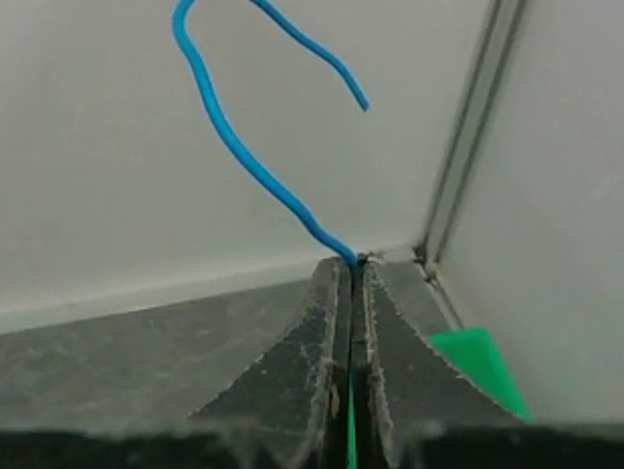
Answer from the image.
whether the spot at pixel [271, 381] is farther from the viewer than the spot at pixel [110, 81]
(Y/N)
N
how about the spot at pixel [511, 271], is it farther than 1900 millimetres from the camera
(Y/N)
N
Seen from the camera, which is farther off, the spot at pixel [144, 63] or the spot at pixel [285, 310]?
the spot at pixel [285, 310]
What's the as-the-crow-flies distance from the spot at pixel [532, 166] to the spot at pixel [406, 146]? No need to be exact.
about 138 millimetres
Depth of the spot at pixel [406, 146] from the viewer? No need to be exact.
about 813 millimetres
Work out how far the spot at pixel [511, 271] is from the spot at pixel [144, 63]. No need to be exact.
about 412 millimetres
